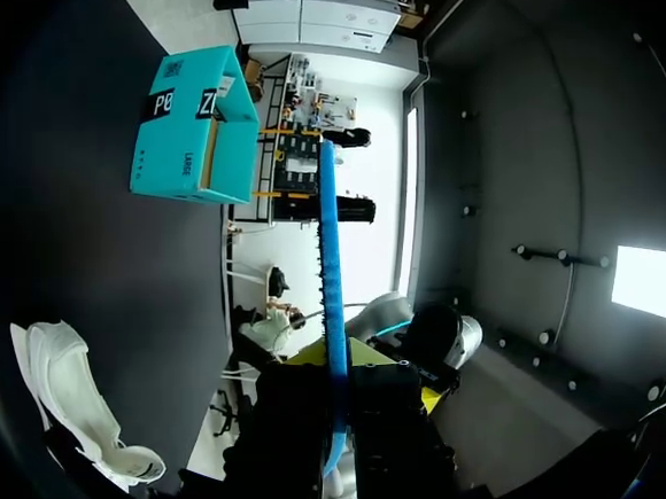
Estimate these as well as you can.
The insole at (330, 277) sits 0.09 metres from the camera.
Of the two, the spot at pixel (454, 402) and the shoebox at (190, 126), the one nearest the camera is the shoebox at (190, 126).
Comparing the spot at pixel (515, 158) with the spot at pixel (378, 294), the object at greater depth is the spot at pixel (378, 294).
